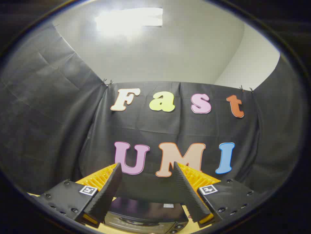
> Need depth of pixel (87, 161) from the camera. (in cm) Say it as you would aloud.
seventy-two centimetres
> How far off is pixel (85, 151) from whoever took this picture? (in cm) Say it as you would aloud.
seventy-seven centimetres
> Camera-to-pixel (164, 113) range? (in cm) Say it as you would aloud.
ninety centimetres
